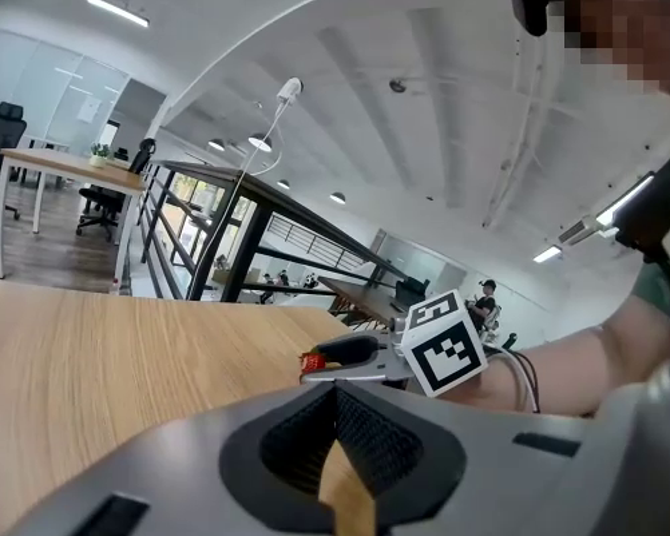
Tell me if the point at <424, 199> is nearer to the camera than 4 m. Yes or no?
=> No.
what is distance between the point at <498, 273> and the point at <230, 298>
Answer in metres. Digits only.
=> 6.31
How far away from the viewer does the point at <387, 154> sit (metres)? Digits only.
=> 4.71
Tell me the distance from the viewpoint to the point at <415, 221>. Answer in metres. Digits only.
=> 6.06
